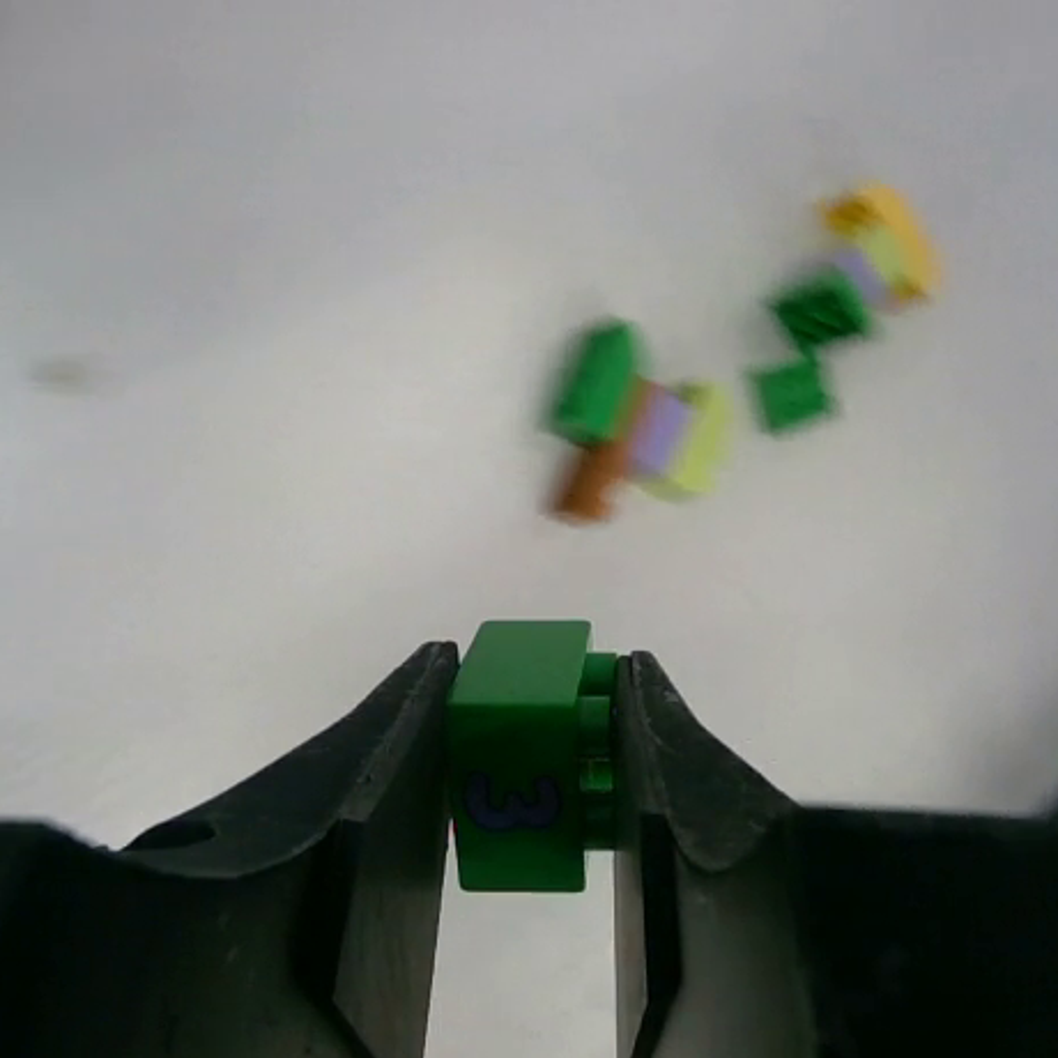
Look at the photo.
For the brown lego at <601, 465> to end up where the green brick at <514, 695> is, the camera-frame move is 23 millimeters left, 57 millimeters down and 236 millimeters back.
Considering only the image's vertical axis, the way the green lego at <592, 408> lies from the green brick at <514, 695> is up.
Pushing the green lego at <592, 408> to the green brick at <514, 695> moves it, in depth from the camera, closer
